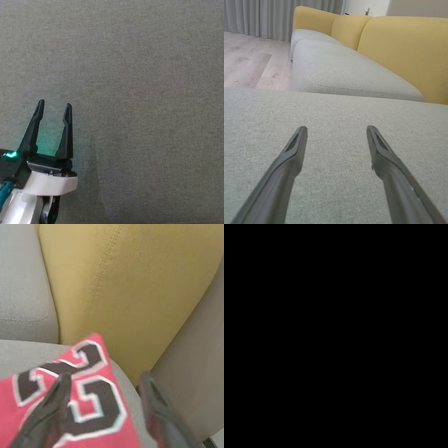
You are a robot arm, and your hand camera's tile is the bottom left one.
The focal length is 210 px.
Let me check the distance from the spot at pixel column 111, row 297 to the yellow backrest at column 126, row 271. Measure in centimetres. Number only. 6.1
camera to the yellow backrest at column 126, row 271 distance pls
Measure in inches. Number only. 16.8
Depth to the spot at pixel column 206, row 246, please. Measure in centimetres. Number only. 45.5
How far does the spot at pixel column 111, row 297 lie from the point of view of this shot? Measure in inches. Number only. 17.8
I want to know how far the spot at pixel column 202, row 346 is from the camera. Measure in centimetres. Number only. 56.8
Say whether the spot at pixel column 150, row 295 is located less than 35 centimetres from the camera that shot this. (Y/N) N.
